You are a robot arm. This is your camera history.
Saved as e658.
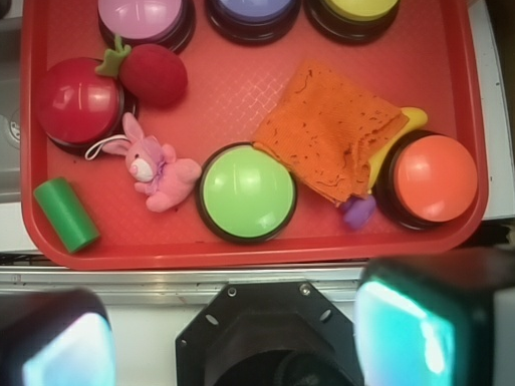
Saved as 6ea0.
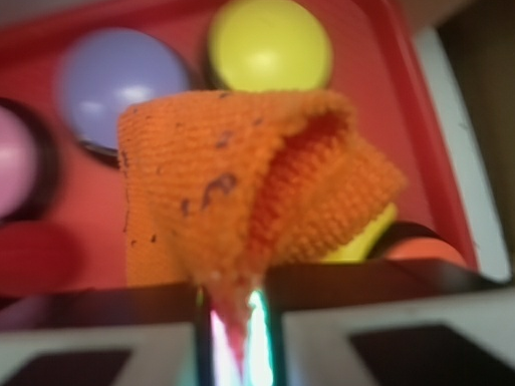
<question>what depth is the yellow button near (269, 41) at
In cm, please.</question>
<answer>19.1cm</answer>
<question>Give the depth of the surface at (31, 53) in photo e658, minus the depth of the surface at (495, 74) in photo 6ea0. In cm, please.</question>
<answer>3.6cm</answer>
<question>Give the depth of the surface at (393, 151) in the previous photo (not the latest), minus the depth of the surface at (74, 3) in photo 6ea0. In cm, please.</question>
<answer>8.9cm</answer>
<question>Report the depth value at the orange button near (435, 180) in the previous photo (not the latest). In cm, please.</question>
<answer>26.9cm</answer>
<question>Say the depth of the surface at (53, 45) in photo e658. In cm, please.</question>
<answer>28.9cm</answer>
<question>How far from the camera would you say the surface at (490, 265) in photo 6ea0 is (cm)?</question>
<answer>26.5cm</answer>
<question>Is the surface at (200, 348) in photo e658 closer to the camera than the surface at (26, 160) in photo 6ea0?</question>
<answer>nope</answer>
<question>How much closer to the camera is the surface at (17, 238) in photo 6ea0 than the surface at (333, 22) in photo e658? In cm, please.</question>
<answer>12.3cm</answer>
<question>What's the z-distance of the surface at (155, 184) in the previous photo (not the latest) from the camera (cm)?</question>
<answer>26.9cm</answer>
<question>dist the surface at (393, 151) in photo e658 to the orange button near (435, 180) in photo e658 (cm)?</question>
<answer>4.1cm</answer>
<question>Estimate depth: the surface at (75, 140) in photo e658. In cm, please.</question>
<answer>27.0cm</answer>
